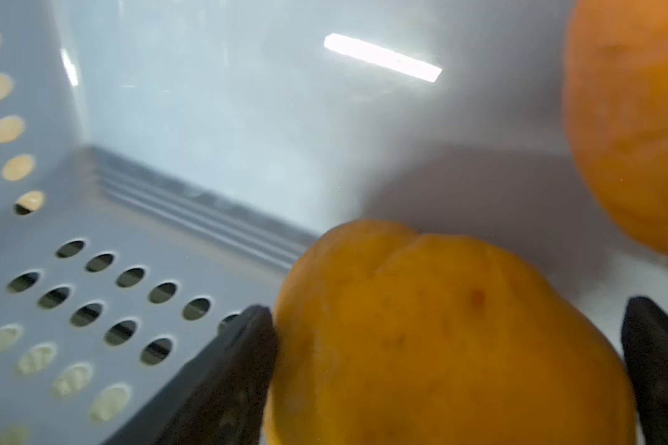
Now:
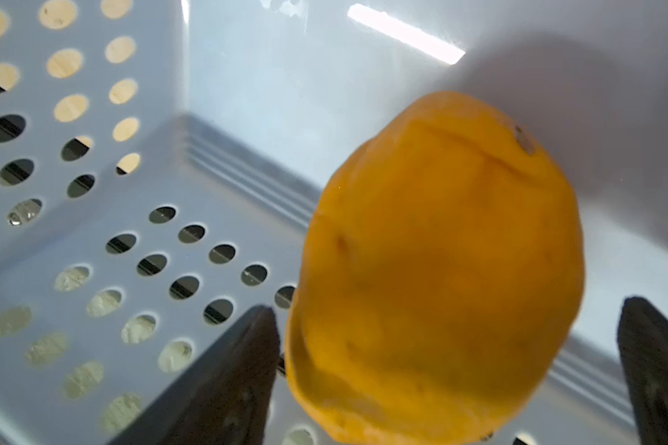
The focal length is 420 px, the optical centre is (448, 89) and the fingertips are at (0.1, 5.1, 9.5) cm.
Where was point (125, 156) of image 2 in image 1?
[23, 195]
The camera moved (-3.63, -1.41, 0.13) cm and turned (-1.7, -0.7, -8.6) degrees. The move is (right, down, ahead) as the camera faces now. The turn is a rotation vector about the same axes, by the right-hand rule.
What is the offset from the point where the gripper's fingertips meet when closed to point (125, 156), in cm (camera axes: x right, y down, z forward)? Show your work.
In image 1: (23, 195)
Lens distortion: small
With the camera's turn undone = (23, 195) rotated by (1.7, 0.7, 8.6) degrees = (25, 118)
Shift in x = 25 − 125 = -100 px
Pixels from centre = 25 − 448 = -423 px
Depth = (focal length × move right − pixels from centre × move ahead) / shift = (420 × (-3.63) − (-423) × 0.13) / (-100) = (-1524.6 − (-54.99)) / (-100) = -1469.61 / (-100) = 14.7 cm
Right of the camera = (x − centre x) × depth / focal length = (125 − 448) × 14.7 / 420 = -11.3 cm
Down from the camera = (y − centre y) × depth / focal length = (156 − 89) × 14.7 / 420 = 2.3 cm
Offset = (right, down, depth) − fingertips = (-11.3, 2.3, 14.7) − (0.1, 5.1, 9.5) = (-11.4, -2.8, 5.2) cm
Is that point where the fingertips would close? no
